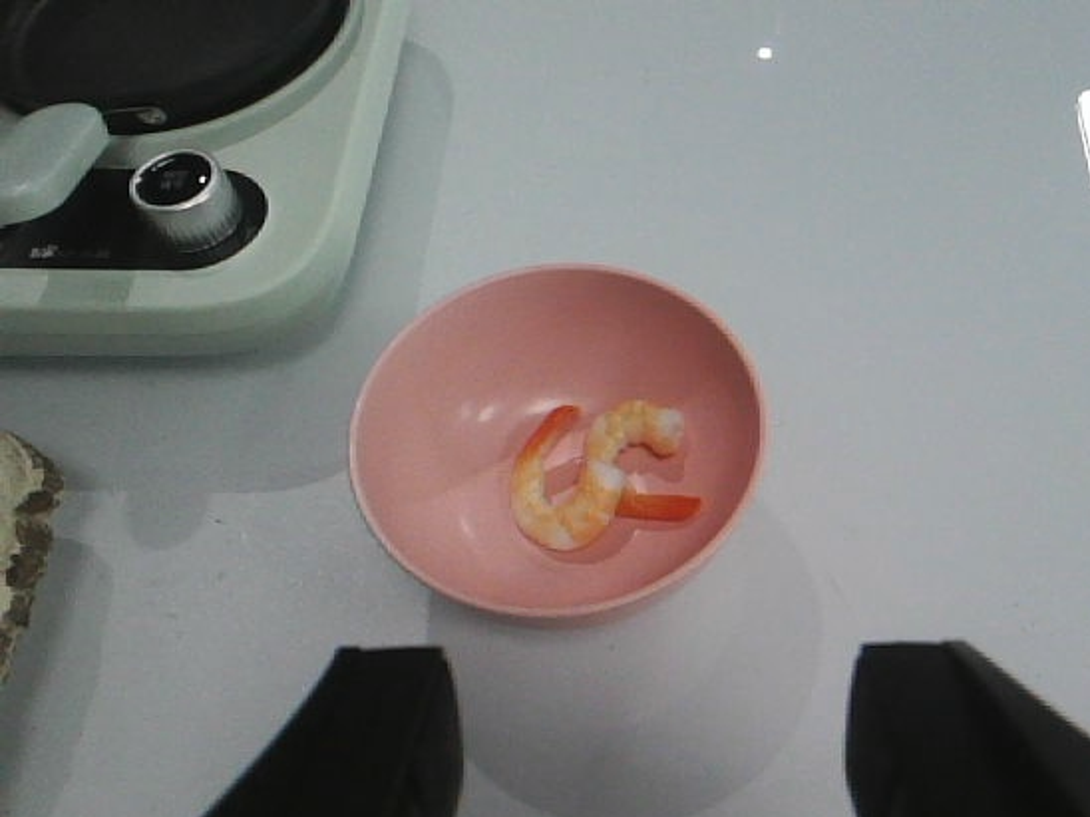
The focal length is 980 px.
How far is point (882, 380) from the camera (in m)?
0.393
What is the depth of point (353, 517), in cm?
36.9
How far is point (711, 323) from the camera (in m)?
0.336
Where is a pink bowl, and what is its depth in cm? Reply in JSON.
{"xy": [528, 342], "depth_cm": 36.1}
